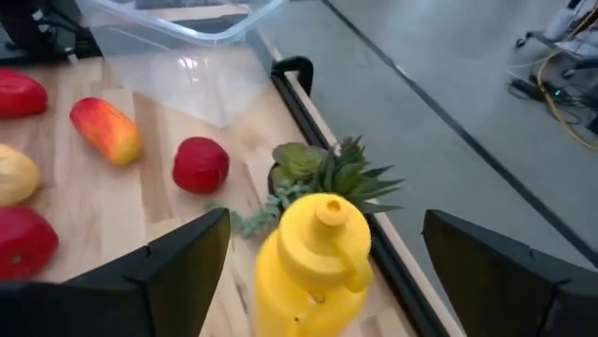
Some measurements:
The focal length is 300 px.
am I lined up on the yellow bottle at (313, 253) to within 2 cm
No
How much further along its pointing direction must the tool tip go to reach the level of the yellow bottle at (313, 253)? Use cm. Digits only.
2.4
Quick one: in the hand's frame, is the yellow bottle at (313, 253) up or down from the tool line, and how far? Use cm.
3.1 down
